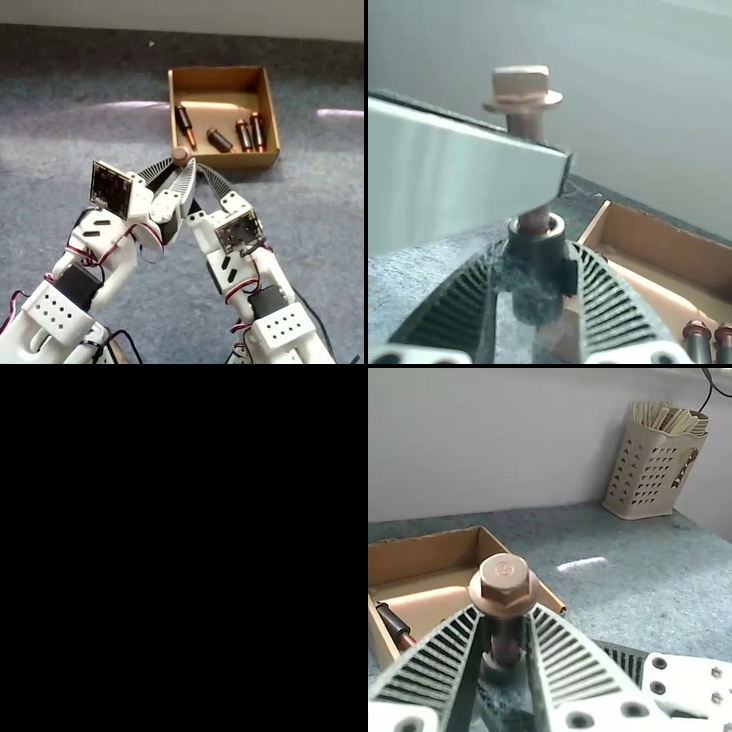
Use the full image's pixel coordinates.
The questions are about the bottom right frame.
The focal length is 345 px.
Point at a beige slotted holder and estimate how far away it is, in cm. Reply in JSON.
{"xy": [651, 461], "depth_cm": 57.8}
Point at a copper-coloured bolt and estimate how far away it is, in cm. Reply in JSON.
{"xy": [502, 587], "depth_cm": 10.2}
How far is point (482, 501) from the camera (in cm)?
53.5
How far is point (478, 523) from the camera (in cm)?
51.1
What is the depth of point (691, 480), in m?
0.773
